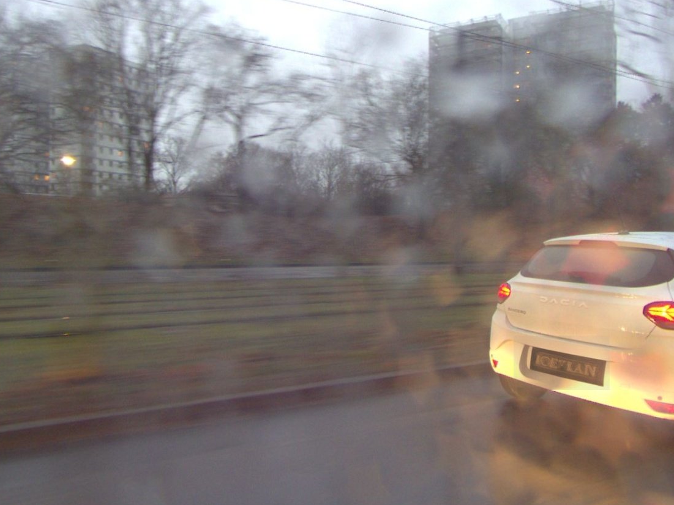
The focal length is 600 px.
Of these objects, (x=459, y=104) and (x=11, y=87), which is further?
(x=11, y=87)

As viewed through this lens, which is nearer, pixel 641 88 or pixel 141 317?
pixel 141 317

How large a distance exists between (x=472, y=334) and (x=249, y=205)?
2893cm

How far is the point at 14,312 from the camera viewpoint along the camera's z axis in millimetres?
8557

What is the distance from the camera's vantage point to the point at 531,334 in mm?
4239

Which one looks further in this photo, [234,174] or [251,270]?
[234,174]

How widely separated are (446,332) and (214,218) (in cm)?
2532

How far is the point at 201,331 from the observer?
757 centimetres

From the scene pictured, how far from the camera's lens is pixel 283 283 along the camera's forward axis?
14240 mm

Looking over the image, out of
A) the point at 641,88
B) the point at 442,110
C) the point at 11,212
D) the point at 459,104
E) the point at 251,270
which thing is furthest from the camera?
the point at 442,110

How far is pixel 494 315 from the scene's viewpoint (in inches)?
176

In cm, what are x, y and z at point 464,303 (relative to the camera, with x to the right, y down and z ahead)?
(95, 37, 466)

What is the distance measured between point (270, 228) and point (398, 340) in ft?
76.4

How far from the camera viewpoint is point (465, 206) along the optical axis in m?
44.1

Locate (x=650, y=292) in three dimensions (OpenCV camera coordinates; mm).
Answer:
(2000, 242, 4097)

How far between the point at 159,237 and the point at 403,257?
1200 cm

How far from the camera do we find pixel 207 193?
30.8 metres

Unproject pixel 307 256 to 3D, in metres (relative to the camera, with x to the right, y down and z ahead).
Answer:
(-1.43, 0.17, 28.09)

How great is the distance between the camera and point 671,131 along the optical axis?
1095 cm

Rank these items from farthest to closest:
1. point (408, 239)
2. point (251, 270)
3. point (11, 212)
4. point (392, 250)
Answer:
point (408, 239) > point (392, 250) > point (11, 212) > point (251, 270)

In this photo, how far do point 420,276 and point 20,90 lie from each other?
24.6m

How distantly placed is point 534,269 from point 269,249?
24.2 meters

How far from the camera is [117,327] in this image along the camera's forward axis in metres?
7.65
